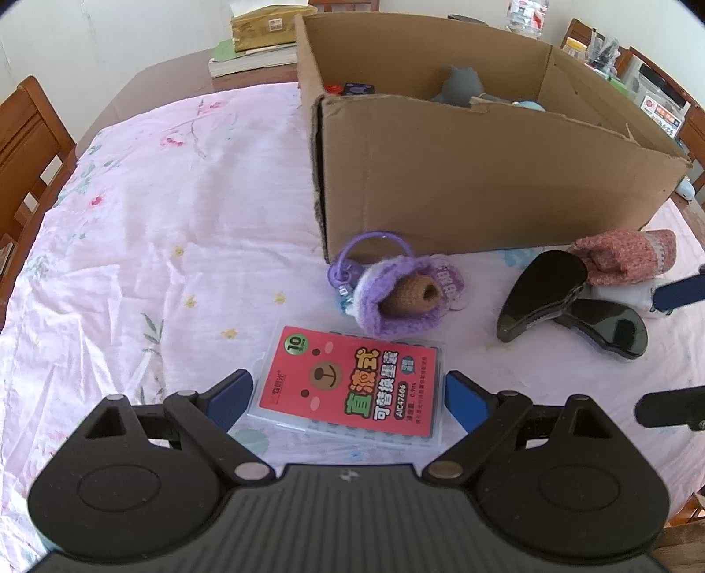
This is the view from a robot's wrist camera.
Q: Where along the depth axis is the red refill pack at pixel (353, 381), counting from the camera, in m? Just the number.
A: 0.140
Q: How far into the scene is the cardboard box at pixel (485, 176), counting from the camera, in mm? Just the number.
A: 140
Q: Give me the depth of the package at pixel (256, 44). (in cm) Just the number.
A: 36.2
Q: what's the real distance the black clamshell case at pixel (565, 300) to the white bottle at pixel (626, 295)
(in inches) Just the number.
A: 2.8
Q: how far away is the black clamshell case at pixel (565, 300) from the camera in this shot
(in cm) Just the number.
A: 16.1
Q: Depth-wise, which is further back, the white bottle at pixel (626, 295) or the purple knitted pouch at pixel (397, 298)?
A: white bottle
